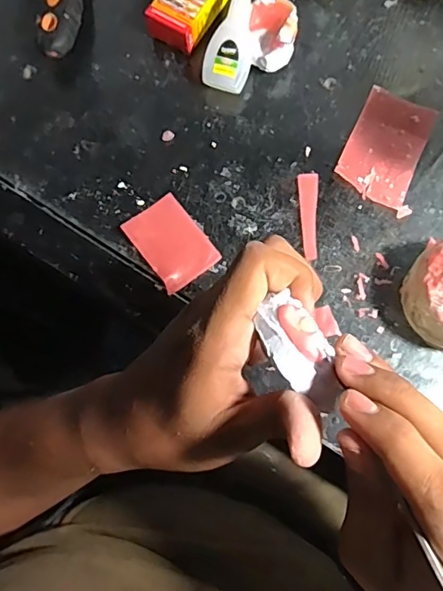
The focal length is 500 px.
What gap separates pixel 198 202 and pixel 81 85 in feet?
0.462

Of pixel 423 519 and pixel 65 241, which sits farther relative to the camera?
pixel 65 241

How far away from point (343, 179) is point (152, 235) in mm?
152

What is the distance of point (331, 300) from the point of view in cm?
36.0

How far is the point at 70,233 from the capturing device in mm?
392

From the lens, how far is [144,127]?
16.13 inches

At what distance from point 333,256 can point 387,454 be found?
0.696 ft

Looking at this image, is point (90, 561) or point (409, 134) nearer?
point (90, 561)

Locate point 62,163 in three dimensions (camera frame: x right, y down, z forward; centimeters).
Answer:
(-12.3, -10.2, 40.6)

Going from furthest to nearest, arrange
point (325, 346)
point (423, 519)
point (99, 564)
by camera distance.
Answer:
point (99, 564) > point (325, 346) > point (423, 519)

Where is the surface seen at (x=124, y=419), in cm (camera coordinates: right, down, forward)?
(-4.8, 6.2, 25.0)

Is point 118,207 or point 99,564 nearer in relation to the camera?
point 99,564

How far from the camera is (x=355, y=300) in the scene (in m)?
0.358

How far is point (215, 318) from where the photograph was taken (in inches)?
8.66

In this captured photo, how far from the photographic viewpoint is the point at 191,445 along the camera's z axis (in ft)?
0.782

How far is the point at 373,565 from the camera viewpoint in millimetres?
208

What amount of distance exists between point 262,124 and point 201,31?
9.3 cm

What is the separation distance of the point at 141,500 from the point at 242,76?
32.9 centimetres

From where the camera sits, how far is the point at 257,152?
0.398 meters

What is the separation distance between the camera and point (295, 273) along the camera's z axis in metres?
0.228

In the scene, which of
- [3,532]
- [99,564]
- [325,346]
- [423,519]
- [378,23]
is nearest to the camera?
[423,519]

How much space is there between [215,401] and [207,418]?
0.010m

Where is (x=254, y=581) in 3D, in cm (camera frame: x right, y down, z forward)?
(2.1, 17.9, 29.9)
